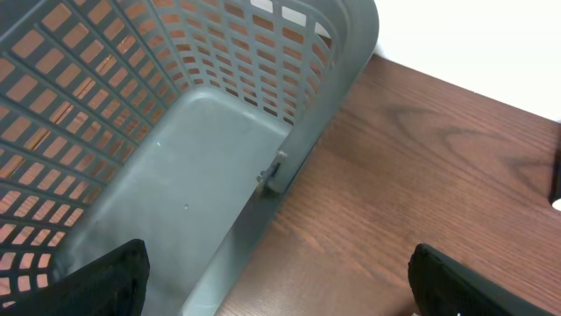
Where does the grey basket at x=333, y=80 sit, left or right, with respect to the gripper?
Right
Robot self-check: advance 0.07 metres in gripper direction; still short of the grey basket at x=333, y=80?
Yes
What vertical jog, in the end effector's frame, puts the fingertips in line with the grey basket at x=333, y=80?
0.037 metres up
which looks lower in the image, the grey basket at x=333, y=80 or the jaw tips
The jaw tips
